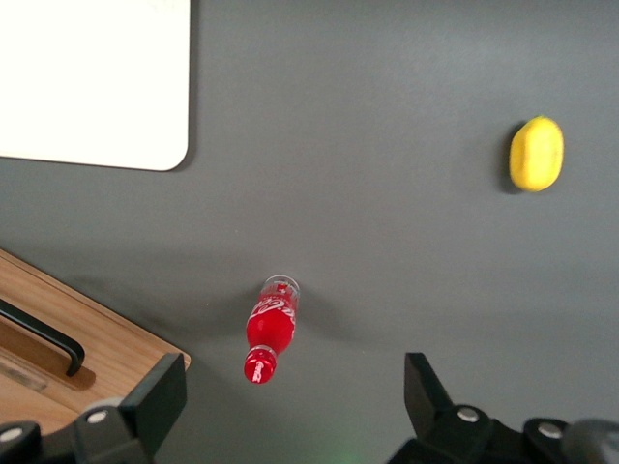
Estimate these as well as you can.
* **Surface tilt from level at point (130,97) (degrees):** 0 deg
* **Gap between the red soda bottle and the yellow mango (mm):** 293 millimetres
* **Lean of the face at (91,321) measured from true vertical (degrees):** 5 deg
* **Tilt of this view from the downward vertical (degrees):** 13 deg
